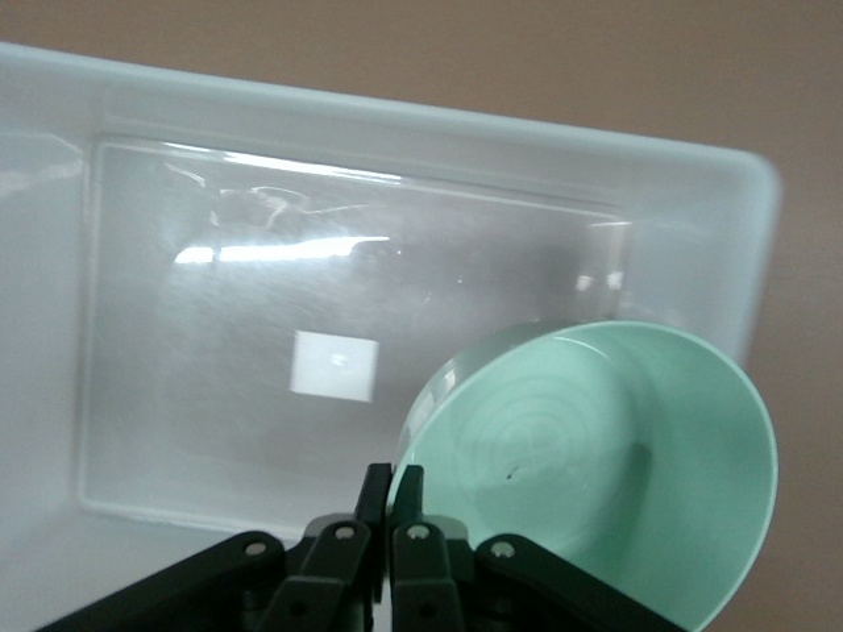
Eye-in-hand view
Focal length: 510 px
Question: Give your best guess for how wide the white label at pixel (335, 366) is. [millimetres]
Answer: 48 millimetres

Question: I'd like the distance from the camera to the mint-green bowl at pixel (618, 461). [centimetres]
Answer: 19 centimetres

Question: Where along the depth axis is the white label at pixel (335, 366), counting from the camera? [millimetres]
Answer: 292 millimetres

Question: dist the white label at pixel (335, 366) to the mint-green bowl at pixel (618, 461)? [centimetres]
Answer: 16 centimetres

